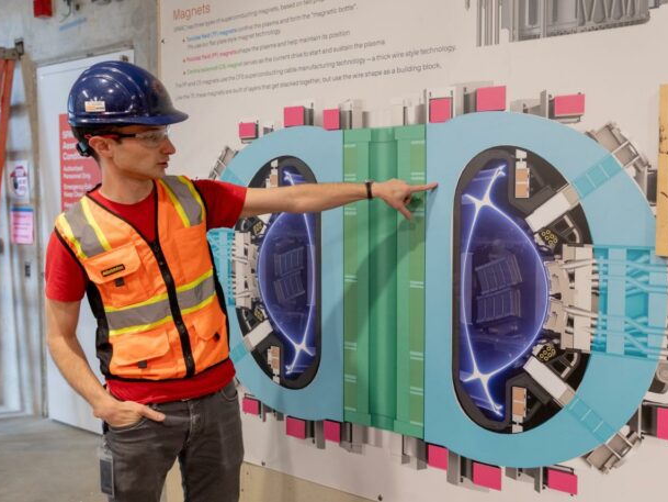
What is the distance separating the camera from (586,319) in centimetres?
149

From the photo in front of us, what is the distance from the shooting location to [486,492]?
1.67 metres

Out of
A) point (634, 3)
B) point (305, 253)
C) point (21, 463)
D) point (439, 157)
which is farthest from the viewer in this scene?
point (21, 463)

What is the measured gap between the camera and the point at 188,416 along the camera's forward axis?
1592 millimetres

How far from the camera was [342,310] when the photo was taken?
1900 millimetres

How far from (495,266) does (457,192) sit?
203mm

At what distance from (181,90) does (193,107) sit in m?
0.08

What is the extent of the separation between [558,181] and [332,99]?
27.2 inches

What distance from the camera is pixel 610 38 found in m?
1.41

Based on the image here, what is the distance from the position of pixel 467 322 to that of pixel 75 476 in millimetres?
2238

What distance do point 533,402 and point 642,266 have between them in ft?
1.33

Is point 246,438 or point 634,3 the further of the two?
point 246,438

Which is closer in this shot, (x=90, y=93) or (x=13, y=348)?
(x=90, y=93)

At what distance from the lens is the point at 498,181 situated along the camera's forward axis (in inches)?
62.5

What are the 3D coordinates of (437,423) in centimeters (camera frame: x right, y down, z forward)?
(27, 45, 173)

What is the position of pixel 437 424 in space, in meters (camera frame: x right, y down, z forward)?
(0.27, 0.45, 1.73)

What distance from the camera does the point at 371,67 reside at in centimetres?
179

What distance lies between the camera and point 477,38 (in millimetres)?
1591

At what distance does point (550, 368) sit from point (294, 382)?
31.4 inches

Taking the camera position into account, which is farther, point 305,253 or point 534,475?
point 305,253

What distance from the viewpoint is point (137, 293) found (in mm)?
1560

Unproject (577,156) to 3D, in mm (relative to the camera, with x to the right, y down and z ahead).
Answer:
(537, -208, 1468)

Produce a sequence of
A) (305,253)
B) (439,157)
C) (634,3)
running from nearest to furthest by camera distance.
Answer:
(634,3), (439,157), (305,253)
